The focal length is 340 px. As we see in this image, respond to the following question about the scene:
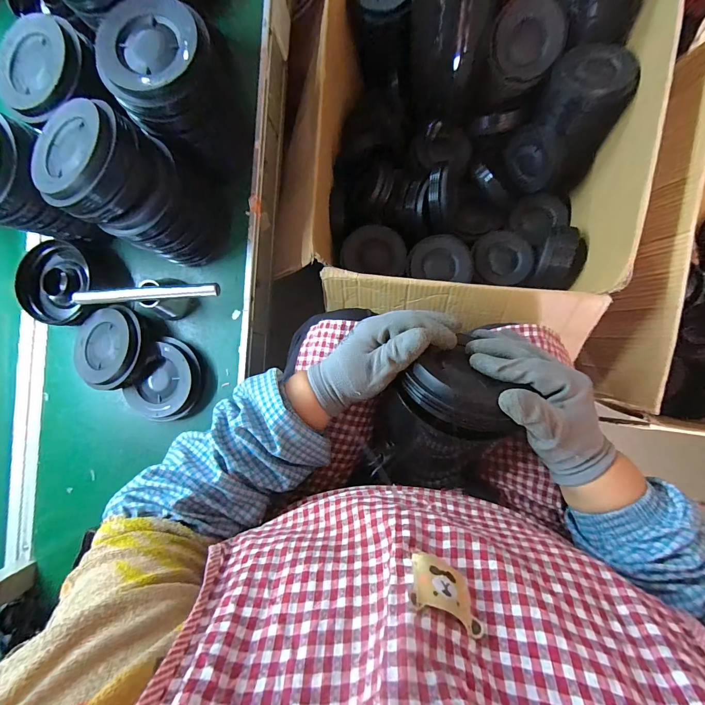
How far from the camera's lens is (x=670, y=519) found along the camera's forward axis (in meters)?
0.272

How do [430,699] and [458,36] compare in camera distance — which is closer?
[430,699]

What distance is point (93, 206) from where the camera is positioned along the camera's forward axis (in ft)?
1.273

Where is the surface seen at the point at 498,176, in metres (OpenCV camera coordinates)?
(0.289, -0.347, 0.672)

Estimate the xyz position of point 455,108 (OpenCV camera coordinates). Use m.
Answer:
(0.186, -0.441, 0.613)

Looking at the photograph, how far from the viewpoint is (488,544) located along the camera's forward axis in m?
0.228

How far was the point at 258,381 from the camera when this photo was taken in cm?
32.3

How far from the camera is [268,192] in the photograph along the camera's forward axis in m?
0.628

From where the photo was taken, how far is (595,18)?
0.563 meters

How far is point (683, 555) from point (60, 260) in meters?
0.802

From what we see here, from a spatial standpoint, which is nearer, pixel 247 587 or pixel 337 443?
pixel 247 587

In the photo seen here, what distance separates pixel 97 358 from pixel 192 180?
285 millimetres

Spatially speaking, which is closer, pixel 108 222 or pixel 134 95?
pixel 134 95

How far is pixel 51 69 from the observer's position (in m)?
0.399

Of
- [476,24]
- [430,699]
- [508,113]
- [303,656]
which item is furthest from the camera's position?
[508,113]

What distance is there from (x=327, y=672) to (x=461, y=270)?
0.589m

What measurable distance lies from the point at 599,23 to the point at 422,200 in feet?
1.324

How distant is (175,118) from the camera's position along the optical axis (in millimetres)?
406

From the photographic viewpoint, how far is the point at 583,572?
22.2cm

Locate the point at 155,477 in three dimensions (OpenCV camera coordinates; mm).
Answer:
(-172, 109, 296)

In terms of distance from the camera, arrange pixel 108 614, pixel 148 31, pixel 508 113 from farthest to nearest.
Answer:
1. pixel 508 113
2. pixel 148 31
3. pixel 108 614

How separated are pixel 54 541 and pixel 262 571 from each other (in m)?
0.536

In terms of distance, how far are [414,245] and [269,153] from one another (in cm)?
31.8
